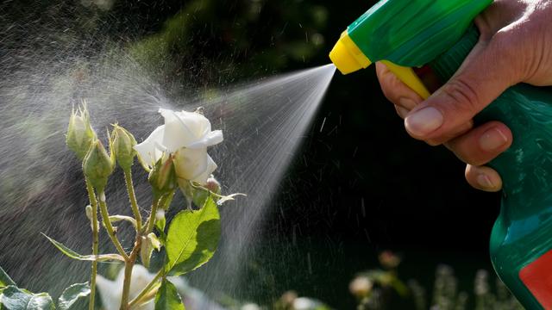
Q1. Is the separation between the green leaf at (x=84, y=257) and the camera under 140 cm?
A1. yes

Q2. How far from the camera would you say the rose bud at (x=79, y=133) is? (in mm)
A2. 735

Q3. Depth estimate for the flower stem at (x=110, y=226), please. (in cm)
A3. 74.4

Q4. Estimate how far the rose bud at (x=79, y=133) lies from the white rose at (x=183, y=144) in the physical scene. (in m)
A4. 0.065

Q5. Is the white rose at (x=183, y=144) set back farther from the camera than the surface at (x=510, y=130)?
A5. no

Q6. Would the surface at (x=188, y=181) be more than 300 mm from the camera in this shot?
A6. yes

